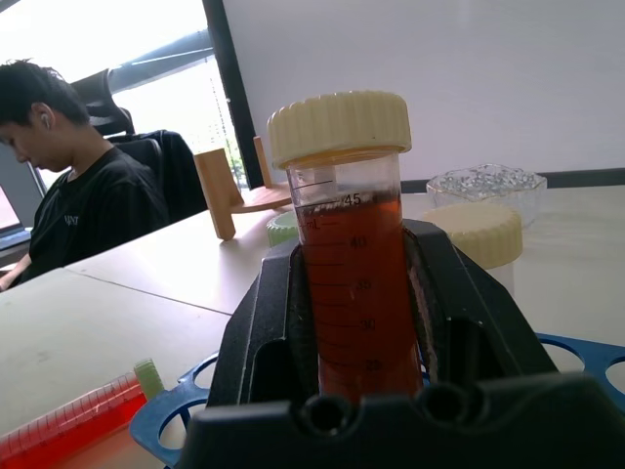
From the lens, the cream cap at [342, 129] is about 8 cm away.
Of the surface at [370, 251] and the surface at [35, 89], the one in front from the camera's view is the surface at [370, 251].
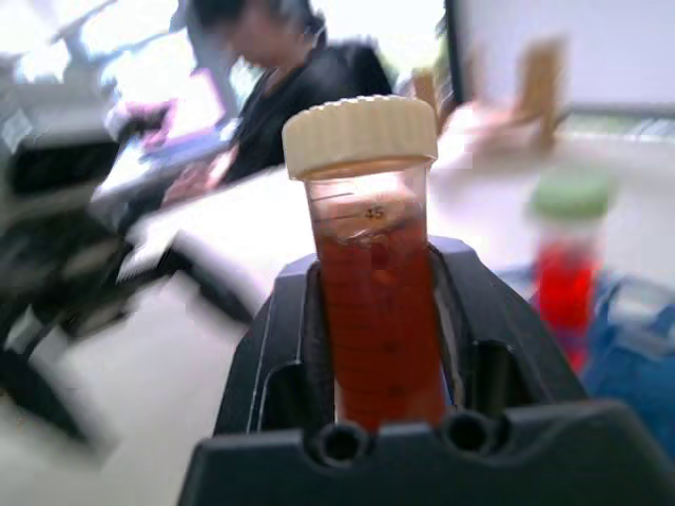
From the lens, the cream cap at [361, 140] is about 8 cm away.
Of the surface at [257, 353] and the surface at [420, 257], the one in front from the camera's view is the surface at [257, 353].
